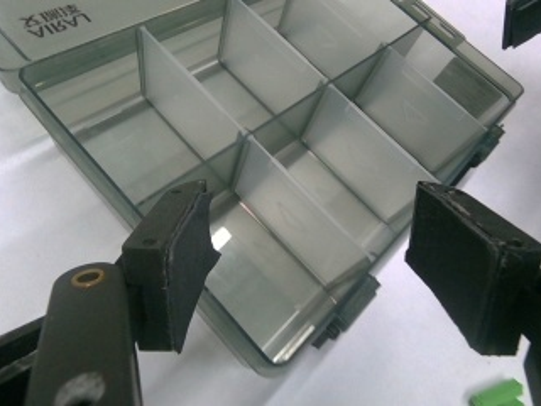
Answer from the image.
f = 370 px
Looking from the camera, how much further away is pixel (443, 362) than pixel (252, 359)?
~5.3cm.
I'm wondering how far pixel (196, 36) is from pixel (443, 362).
~20.1cm.
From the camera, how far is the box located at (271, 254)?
~16.1cm.
